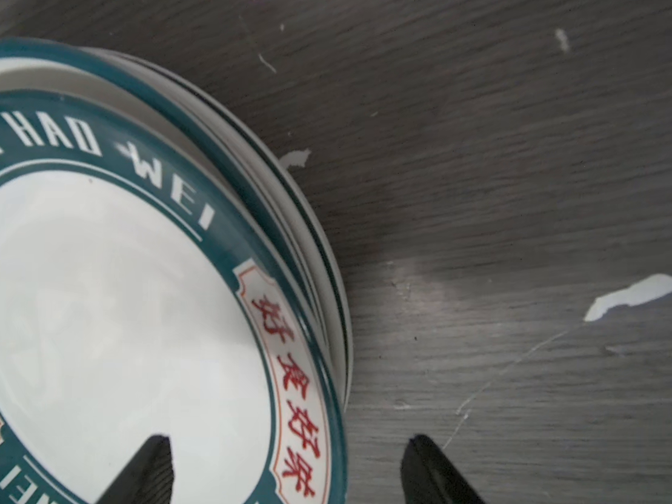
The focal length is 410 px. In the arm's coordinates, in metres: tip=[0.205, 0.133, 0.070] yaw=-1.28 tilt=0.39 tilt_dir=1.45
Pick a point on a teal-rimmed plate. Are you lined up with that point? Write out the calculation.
Teal-rimmed plate: at (100, 320)
Going straight down, the gripper lands at: (311, 421)
Gap right in the picture ≈ -0.080 m
Gap up in the picture ≈ 0.004 m
Picture right, in the arm's axes = (cos(yaw), sin(yaw)) = (cos(-1.28), sin(-1.28)) = (0.287, -0.958)
Picture up, in the arm's axes = (-sin(yaw), cos(yaw)) = (0.958, 0.287)
Move = gap right × picture right + gap up × picture up = -0.080 × (0.287, -0.958) + 0.004 × (0.958, 0.287) = (-0.019, 0.078) m
Goal = tip + move = (0.205, 0.133) + (-0.019, 0.078) = (0.186, 0.211) m
Length of the move = √((-0.019)² + 0.078²) = 0.080 m
Lined up (within 0.02 m)? 0.080 ≥ 0.02, so no
